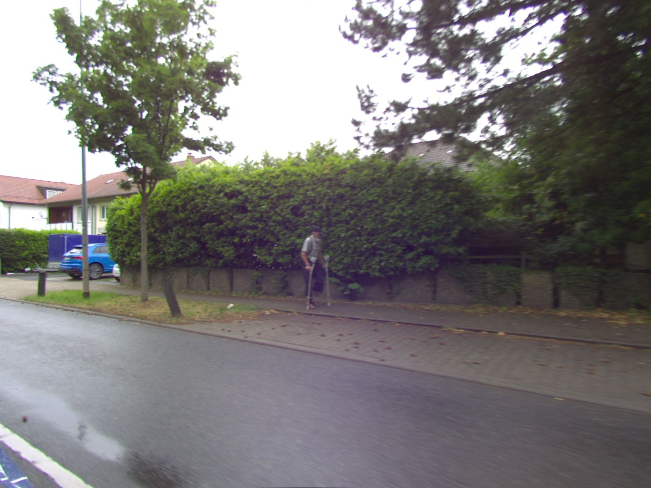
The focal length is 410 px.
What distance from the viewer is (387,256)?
873 cm

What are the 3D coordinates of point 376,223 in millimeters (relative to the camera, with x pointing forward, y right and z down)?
(8710, 1087, -420)

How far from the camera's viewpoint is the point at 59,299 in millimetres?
10857

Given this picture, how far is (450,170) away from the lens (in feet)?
26.8

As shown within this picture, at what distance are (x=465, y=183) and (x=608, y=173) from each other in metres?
2.27

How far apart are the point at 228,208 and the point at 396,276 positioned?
506 centimetres

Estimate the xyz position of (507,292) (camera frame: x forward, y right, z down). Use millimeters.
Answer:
(7773, 3415, 875)

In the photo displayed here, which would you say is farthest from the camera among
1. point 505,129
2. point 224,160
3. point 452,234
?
point 224,160

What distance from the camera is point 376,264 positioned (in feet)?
29.3

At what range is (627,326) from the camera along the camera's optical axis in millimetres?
5898

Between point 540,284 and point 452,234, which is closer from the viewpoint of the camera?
point 540,284

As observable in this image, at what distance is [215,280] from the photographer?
12.0 metres

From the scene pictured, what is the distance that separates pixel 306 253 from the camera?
8481 millimetres

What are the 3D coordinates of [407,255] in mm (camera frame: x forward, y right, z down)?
(8592, 1701, 234)

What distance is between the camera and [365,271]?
29.8 feet

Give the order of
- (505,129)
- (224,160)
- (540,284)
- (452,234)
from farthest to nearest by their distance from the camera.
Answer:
1. (224,160)
2. (452,234)
3. (540,284)
4. (505,129)

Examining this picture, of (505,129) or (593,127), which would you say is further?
(593,127)

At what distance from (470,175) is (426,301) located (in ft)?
8.65

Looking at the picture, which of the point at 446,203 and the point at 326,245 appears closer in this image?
the point at 446,203

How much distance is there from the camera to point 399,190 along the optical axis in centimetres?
848

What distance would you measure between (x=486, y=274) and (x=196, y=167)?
9627 millimetres

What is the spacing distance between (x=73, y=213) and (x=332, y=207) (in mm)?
42233

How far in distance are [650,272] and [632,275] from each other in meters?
0.23
